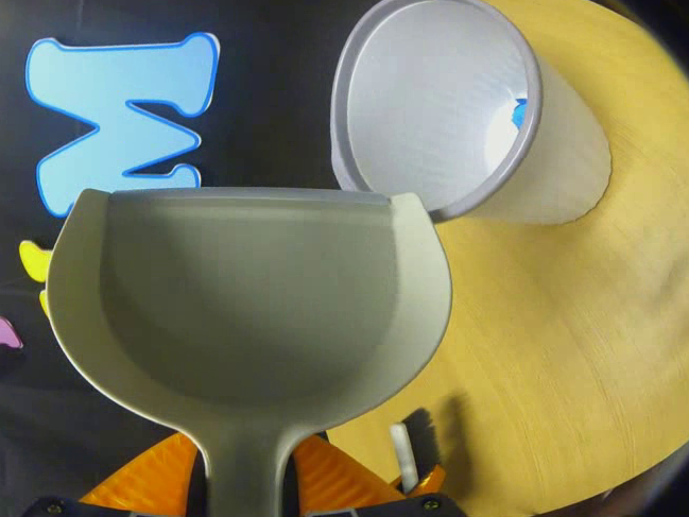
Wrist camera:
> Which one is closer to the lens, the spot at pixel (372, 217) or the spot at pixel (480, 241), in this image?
Between the spot at pixel (480, 241) and the spot at pixel (372, 217), the nearer to the camera turns out to be the spot at pixel (372, 217).
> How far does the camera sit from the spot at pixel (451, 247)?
The spot at pixel (451, 247) is at a depth of 47.0 cm.
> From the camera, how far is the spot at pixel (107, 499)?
The distance between the lens and the spot at pixel (107, 499) is 5.6 cm.
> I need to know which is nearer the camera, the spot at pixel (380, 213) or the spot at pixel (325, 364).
Looking at the spot at pixel (380, 213) and the spot at pixel (325, 364), what sits nearer the lens is the spot at pixel (325, 364).
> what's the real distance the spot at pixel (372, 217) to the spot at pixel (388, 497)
The spot at pixel (388, 497) lies at a distance from the spot at pixel (372, 217) of about 12.8 cm.
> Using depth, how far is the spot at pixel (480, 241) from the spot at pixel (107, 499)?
Measured in 3D, the distance from the spot at pixel (480, 241) to the spot at pixel (107, 499) is 45.4 cm.
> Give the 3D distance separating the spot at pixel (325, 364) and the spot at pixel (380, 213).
The spot at pixel (325, 364) and the spot at pixel (380, 213) are 8.0 cm apart.
